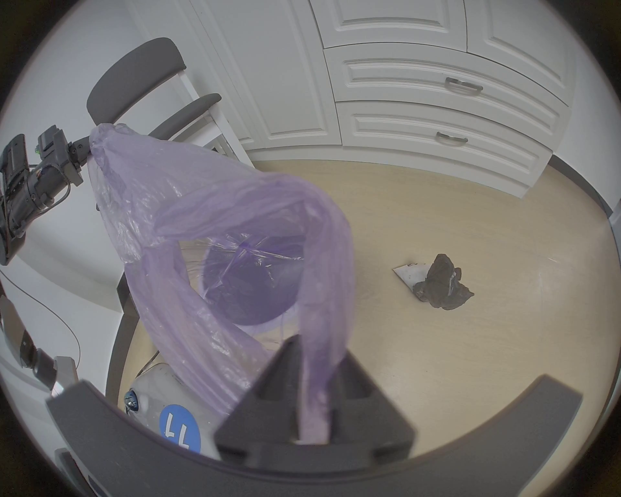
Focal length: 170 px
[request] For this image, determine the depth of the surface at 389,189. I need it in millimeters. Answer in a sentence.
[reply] That's 549 mm.
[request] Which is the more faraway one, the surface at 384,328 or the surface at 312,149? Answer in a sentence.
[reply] It's the surface at 312,149.
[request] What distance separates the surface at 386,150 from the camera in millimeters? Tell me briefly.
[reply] Maybe 555 mm.
